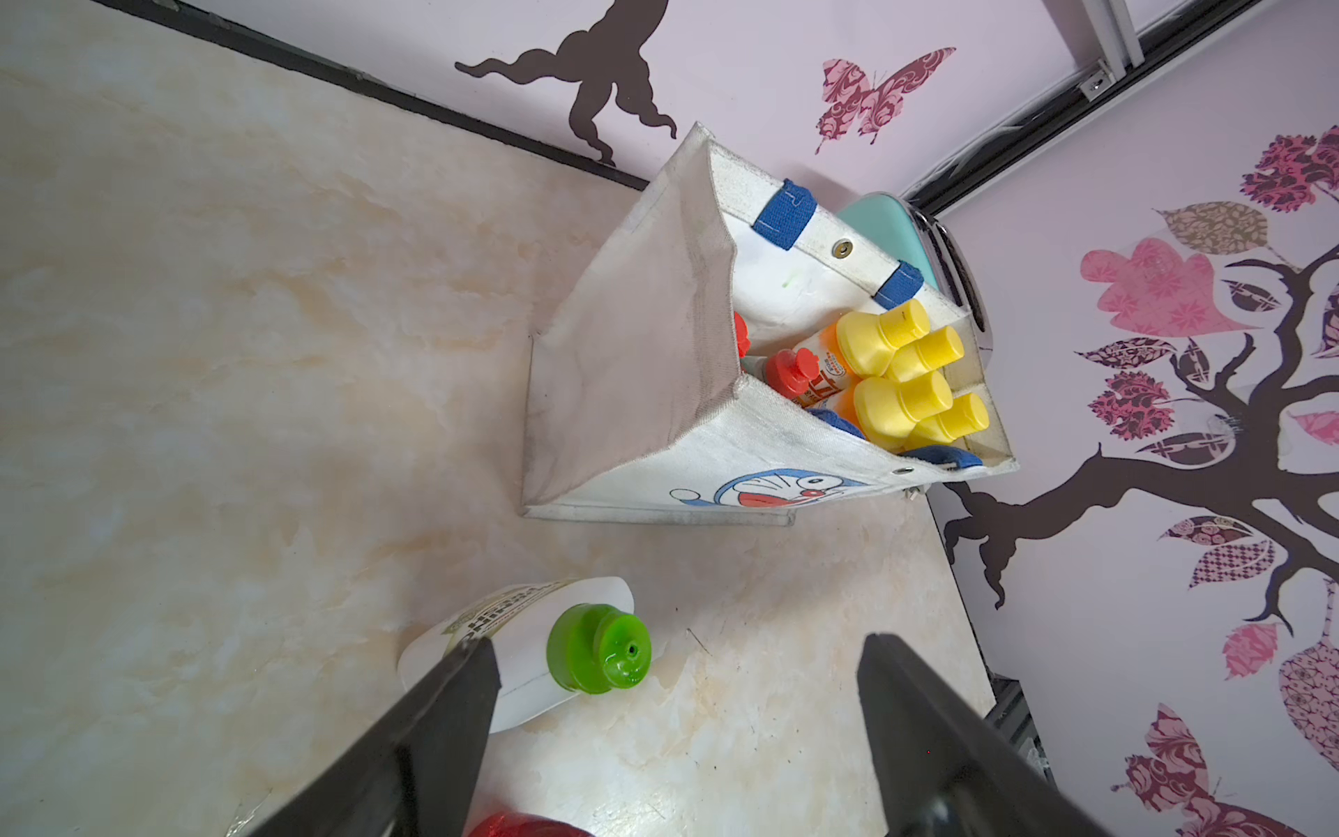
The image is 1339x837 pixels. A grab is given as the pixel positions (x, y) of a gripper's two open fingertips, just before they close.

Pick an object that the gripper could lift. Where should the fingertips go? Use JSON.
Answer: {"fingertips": [[547, 574], [639, 692]]}

